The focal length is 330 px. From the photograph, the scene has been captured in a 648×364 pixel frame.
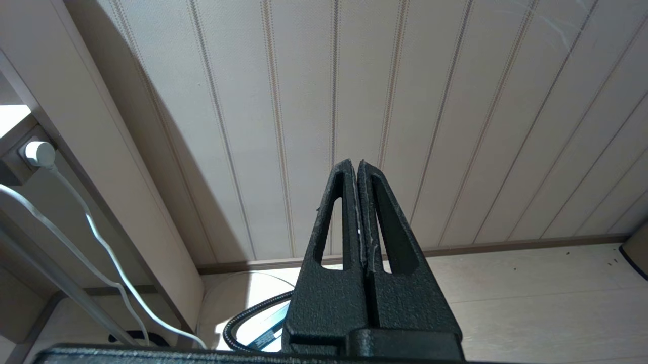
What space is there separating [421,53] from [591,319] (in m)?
1.080

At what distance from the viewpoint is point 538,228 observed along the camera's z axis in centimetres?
118.7

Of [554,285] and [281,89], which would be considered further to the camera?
[554,285]

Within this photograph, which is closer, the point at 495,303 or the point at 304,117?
the point at 304,117

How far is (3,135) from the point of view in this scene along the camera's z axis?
425 millimetres

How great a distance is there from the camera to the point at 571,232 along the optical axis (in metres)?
1.220

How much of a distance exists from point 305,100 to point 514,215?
2.759 feet

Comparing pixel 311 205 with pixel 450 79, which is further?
pixel 311 205

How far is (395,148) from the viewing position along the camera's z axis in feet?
2.904

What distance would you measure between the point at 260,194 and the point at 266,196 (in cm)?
1.8

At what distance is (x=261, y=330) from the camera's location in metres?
1.049

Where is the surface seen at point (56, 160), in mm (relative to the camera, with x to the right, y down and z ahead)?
(-440, -38, 528)

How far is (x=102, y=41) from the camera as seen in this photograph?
0.639 m

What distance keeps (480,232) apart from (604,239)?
52.4 centimetres

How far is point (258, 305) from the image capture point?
1109 millimetres

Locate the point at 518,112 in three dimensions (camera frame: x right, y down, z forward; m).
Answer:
(0.480, -0.178, 0.811)

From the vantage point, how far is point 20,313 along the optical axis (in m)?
1.013

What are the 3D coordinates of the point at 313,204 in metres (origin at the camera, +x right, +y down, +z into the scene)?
(-0.041, 0.066, 1.025)

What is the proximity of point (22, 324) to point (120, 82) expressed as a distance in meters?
0.895

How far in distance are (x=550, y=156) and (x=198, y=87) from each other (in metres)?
0.953

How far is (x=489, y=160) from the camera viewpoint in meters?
0.928
